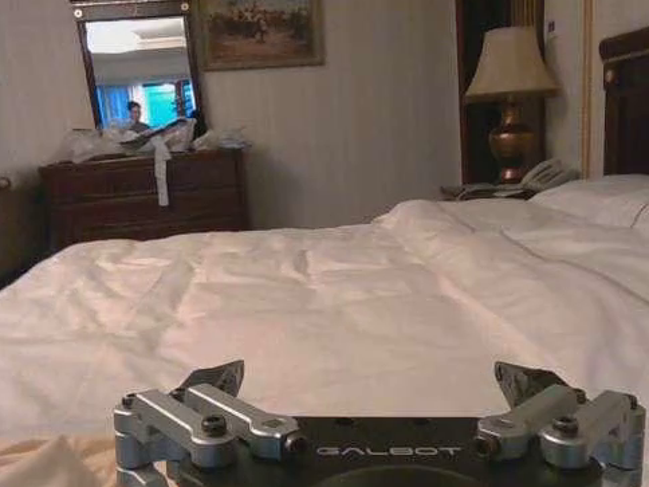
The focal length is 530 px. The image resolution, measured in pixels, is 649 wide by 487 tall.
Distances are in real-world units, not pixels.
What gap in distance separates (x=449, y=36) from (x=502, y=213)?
8.746 feet

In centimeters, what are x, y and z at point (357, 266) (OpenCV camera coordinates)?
(8.0, 5.6, 127.4)

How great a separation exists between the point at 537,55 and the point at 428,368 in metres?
2.16

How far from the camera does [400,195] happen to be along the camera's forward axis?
3.94 m

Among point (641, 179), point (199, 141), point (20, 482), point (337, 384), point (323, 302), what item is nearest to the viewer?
point (20, 482)

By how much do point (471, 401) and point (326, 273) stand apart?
67.6 cm

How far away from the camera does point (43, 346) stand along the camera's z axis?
87.7 centimetres

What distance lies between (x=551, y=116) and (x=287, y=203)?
1.91 meters

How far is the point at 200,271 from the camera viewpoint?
4.468 feet

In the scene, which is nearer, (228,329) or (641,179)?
(228,329)

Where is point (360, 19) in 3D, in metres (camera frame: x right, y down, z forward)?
(0.250, -1.561, 3.662)

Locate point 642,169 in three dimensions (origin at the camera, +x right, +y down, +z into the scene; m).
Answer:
(1.205, -0.279, 1.931)

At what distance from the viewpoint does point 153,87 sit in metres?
3.55

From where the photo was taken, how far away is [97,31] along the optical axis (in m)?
3.44

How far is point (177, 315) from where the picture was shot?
1017mm

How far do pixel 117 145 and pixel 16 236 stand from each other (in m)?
0.80

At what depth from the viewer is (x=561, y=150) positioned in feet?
8.41

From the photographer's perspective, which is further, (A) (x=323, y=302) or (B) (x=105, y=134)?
(B) (x=105, y=134)

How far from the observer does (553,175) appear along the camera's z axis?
2257mm

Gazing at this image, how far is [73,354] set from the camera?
84.0 centimetres

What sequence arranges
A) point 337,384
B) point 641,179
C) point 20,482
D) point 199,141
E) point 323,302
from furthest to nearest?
point 199,141
point 641,179
point 323,302
point 337,384
point 20,482

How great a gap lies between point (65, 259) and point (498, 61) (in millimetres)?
2007

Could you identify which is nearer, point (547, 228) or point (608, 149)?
point (547, 228)
